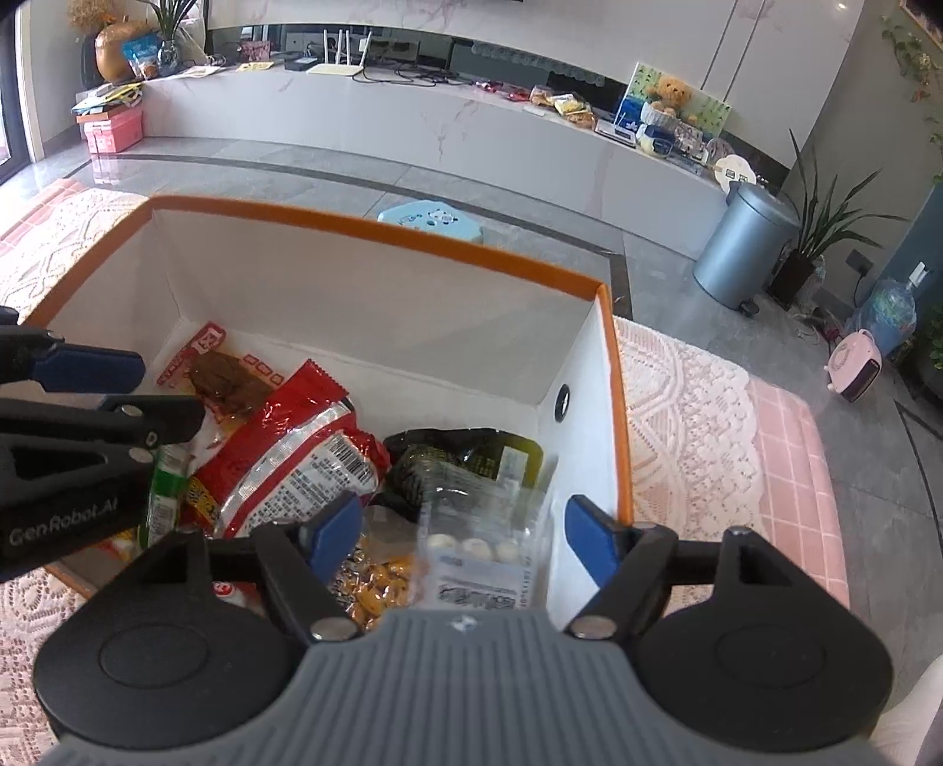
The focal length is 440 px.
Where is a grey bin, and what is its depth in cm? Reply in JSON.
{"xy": [735, 264], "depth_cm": 119.4}
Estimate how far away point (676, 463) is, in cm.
30.9
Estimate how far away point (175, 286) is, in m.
0.261
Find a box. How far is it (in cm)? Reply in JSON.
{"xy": [437, 330], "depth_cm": 26.5}
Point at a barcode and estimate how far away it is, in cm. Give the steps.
Position in the image: (342, 451)
Edges: (330, 438), (372, 480)
Apparent span = sqrt((372 - 330)^2 + (480 - 438)^2) = 59 px
True span: about 3.1 cm
Distance = focal length * true span / apparent span = 440 * 3.1 / 59 = 23.1 cm
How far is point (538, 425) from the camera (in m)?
0.291
